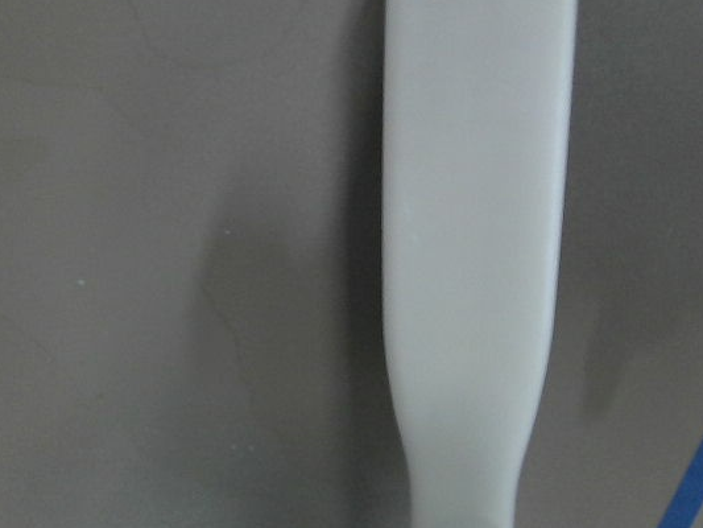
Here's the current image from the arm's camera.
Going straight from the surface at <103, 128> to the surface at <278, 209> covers 5.7 cm.
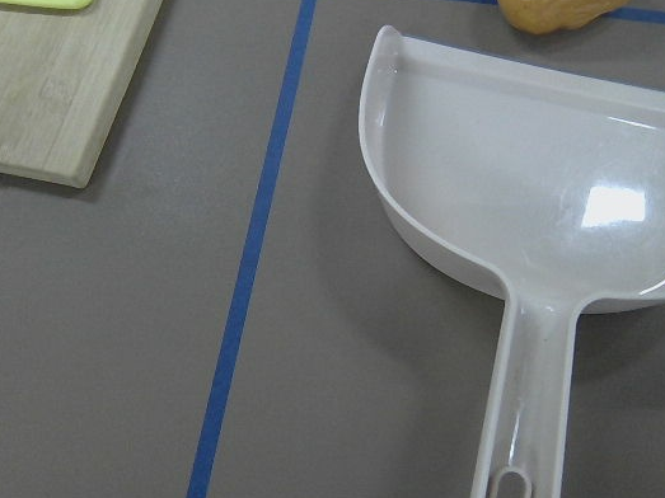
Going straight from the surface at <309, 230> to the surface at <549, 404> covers 16.7 cm.
